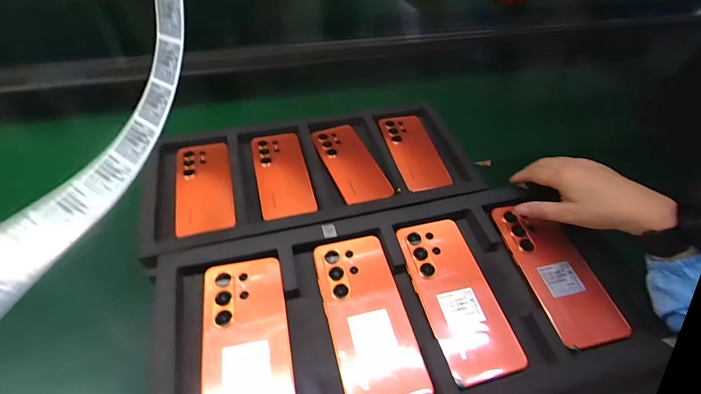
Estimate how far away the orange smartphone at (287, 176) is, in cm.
54.9
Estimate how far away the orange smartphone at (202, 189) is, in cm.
52.0
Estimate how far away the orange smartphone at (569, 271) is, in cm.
39.8
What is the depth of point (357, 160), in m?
0.562
